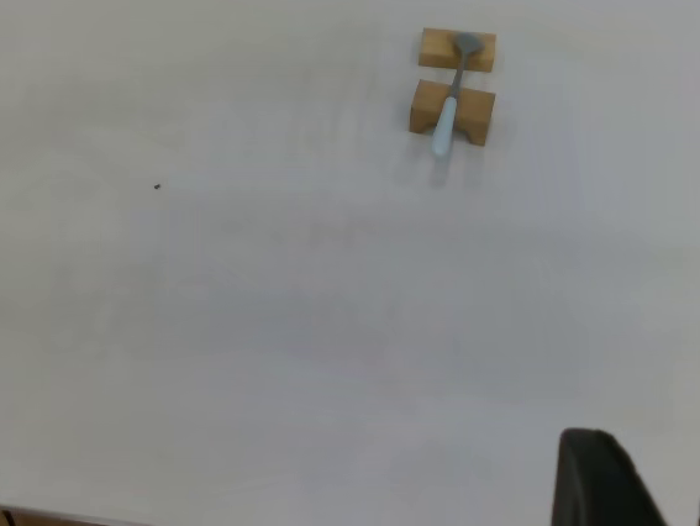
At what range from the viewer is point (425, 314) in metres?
0.51

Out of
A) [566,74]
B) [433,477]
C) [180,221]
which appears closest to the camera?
[433,477]

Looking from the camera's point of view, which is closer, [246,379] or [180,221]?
[246,379]

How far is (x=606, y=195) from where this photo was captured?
56.2cm

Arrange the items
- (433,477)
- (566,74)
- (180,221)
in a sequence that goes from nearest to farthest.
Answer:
(433,477)
(180,221)
(566,74)

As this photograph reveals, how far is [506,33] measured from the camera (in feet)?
2.11

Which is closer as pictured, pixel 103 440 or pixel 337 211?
pixel 103 440

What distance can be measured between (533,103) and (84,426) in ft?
1.35

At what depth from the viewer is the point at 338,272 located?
528 millimetres

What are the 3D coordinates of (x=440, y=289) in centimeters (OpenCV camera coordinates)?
(6.3, 1.9, 52.2)

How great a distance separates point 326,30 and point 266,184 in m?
0.17

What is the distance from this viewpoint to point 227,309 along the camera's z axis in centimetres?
51.2

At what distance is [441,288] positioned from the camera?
52.2 centimetres

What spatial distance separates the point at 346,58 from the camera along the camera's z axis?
2.060 ft

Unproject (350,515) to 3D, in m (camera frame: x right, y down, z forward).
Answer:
(0.000, 0.150, 0.445)

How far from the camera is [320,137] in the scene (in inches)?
23.13

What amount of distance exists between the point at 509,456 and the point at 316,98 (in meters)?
0.32

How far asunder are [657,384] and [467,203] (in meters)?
0.18

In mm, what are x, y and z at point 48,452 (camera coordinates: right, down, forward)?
(-183, 116, 463)

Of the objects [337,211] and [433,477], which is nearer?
[433,477]

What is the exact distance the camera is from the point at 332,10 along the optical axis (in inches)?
25.79

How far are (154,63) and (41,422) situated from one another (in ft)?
1.00

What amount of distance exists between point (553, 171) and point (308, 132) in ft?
0.63
